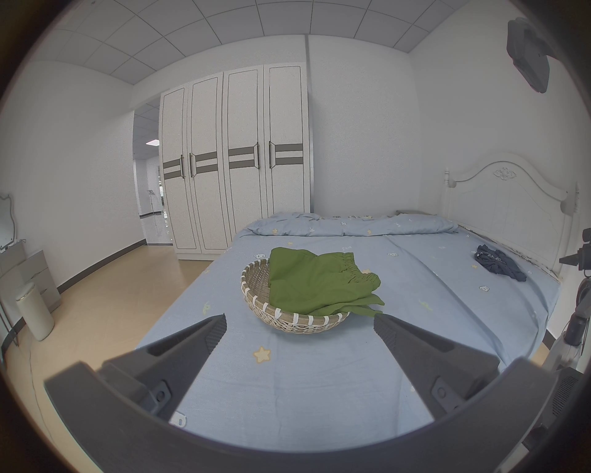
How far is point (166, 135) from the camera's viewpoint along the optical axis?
1.210 metres

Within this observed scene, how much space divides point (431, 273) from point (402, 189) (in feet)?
5.891

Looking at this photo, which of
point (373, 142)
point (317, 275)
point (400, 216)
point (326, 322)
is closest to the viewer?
point (326, 322)

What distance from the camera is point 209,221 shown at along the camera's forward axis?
1527 millimetres

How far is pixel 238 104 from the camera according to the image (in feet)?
3.751

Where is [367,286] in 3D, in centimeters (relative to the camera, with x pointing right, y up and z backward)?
(15.4, -10.7, -31.9)

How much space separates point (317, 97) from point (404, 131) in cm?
119.9

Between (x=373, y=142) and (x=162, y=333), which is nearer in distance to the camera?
(x=162, y=333)

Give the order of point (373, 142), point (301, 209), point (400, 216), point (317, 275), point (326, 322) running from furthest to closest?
point (373, 142) → point (301, 209) → point (400, 216) → point (317, 275) → point (326, 322)

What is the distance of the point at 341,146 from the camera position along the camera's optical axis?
171.9cm

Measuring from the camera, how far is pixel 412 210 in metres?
1.851

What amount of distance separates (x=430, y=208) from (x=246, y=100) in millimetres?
2377

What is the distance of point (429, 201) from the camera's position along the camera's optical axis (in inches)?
64.89

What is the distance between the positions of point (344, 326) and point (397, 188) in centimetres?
212.0

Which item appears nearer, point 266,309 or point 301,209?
point 266,309

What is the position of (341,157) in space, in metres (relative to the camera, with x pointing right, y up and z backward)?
(0.550, 0.962, -1.762)

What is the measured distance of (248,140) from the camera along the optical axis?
1.262 m

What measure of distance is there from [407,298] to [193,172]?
1859 millimetres

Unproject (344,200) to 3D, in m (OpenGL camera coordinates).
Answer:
(0.611, 0.464, -1.929)

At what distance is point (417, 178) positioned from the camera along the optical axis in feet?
5.844

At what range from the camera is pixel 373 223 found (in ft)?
3.329

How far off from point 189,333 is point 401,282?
589 mm

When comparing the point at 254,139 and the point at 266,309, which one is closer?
the point at 266,309
